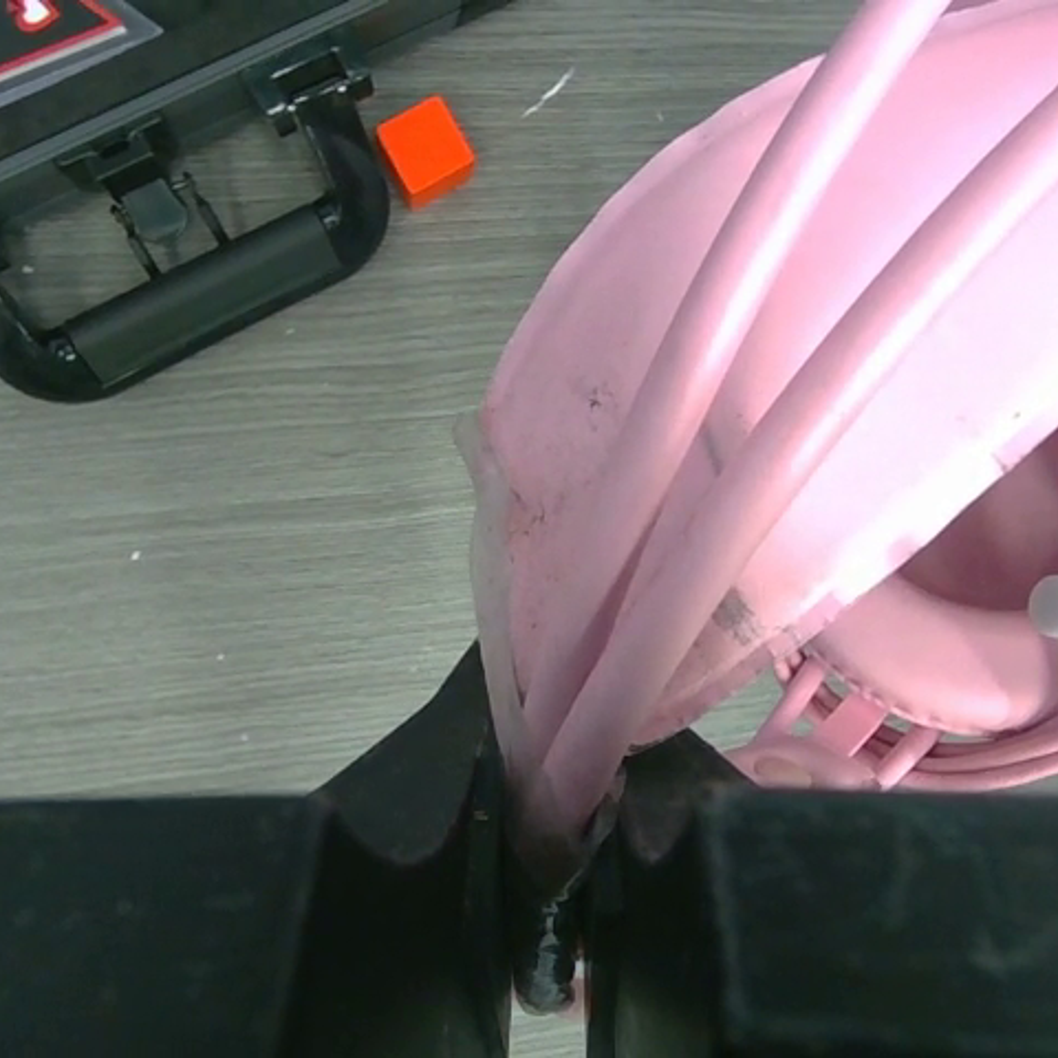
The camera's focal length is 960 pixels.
Input: Imagine walking toward the camera from a point far beyond both objects along its line of sight. Which would you reach second, the pink headset or the orange cube at (428, 155)?
Output: the pink headset
Input: If the image were flipped only top to bottom, which side of the pink headset would the orange cube at (428, 155) be on, right or left?
Output: left
Input: In a re-render with exponential distance fog, which would show stronger contrast, the orange cube at (428, 155) or the pink headset?
Output: the pink headset
Input: Which way, rightward or leftward in the camera's view, must the pink headset be slid to knock into the orange cube at (428, 155)?
Output: leftward
